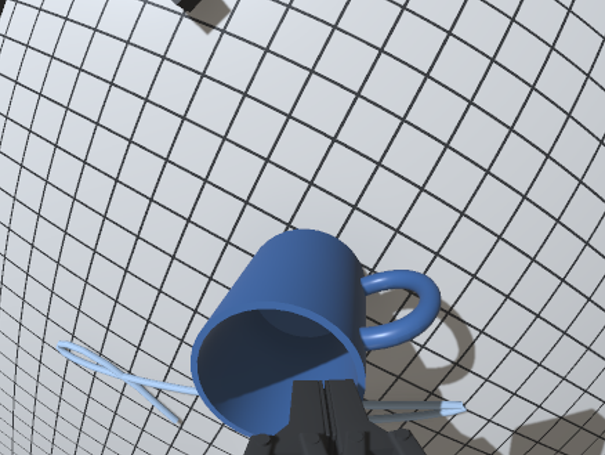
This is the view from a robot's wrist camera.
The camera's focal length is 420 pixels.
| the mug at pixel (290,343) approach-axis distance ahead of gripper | 8.7 centimetres |
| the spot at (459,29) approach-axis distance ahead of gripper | 8.9 centimetres |
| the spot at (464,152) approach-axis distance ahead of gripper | 8.6 centimetres |
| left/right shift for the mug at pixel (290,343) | 0.9 centimetres left |
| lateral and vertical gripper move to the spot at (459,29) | 7.9 centimetres right, 15.2 centimetres up |
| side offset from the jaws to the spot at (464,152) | 8.4 centimetres right |
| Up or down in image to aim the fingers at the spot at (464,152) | Up |
